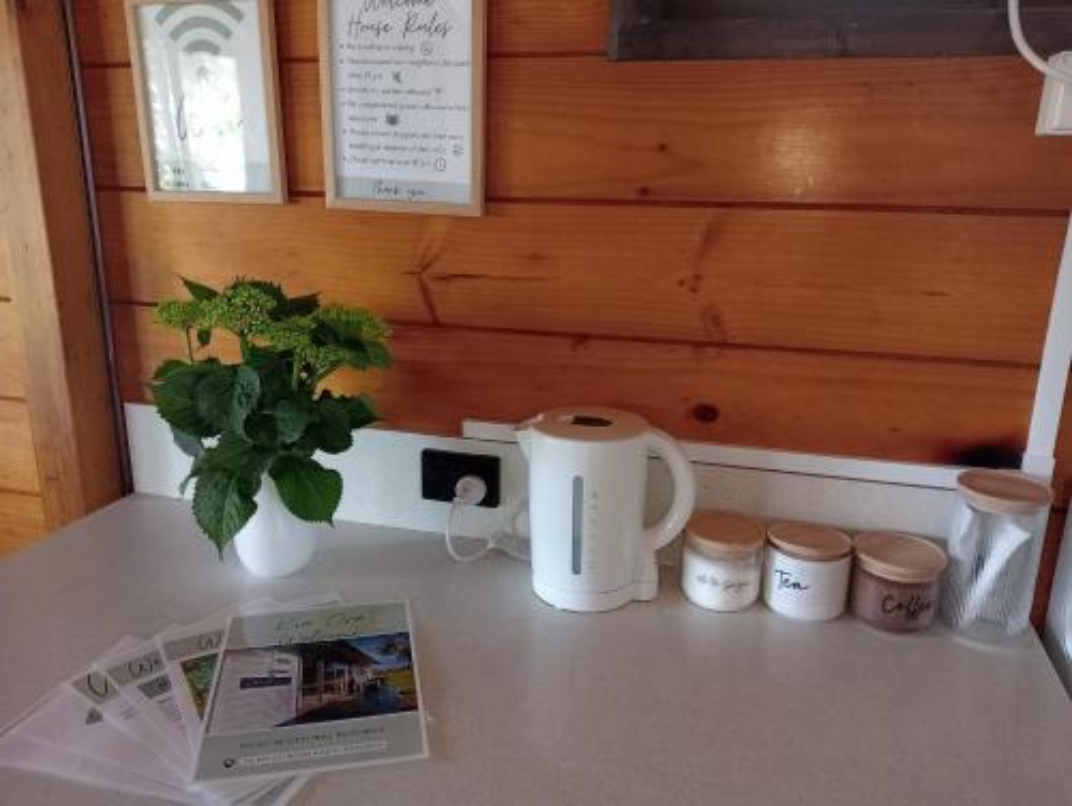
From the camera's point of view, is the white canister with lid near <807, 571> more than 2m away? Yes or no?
no
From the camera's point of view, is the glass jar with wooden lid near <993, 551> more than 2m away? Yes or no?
no
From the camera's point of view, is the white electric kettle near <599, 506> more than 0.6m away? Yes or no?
yes
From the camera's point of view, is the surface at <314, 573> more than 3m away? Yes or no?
no
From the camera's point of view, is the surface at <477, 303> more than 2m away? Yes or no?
no
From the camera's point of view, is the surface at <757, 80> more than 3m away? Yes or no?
no
